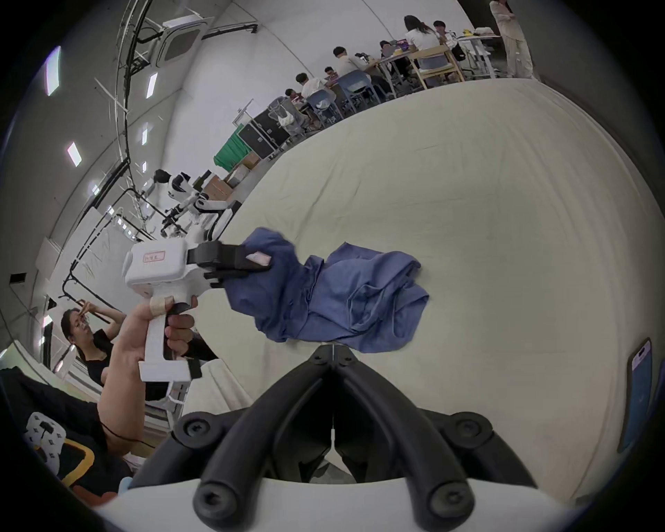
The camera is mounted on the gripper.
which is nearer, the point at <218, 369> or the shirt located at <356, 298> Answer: That would be the shirt located at <356, 298>.
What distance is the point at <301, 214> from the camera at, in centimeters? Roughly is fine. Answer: Roughly 61 cm from the viewpoint.
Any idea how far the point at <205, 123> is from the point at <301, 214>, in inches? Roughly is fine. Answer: Just about 381 in.
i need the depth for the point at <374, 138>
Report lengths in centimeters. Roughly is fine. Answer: I'd say 64 cm.
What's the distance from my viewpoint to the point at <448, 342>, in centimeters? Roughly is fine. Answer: It's about 21 cm away.
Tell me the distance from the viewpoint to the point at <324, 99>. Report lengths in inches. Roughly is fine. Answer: 100 in.
